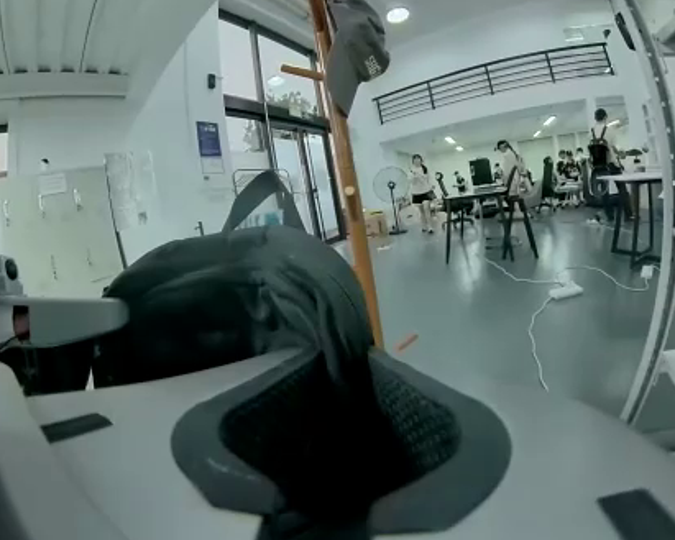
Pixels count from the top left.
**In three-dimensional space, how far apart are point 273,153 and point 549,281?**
12.8 feet

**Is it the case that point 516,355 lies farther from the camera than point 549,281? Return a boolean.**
false

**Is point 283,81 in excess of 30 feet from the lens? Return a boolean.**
false

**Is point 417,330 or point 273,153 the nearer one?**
point 417,330

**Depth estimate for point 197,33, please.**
6.8 feet

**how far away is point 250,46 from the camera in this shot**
9.9 feet

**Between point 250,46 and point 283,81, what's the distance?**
2.8 feet

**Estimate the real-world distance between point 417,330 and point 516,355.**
2.1 feet

